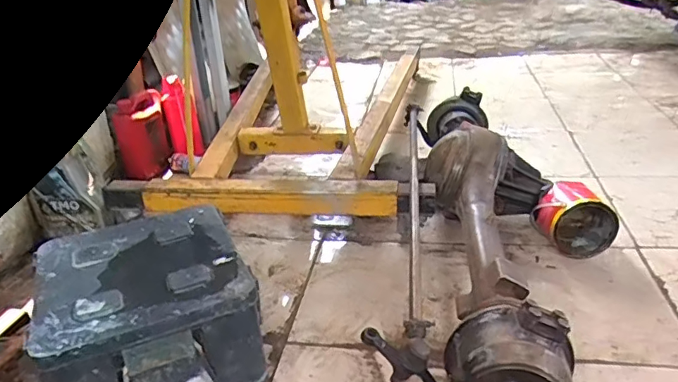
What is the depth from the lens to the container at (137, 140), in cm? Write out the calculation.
Opposite edges: (133, 94), (150, 179)
Physical size across the line of sight ≈ 30.4 cm
Size in the image = √((150 - 133)² + (179 - 94)²) = 87 px
Focal length ≈ 530 px
Depth = focal length × physical size / size in the image = 530 × 30.4 / 87 = 185.2 cm
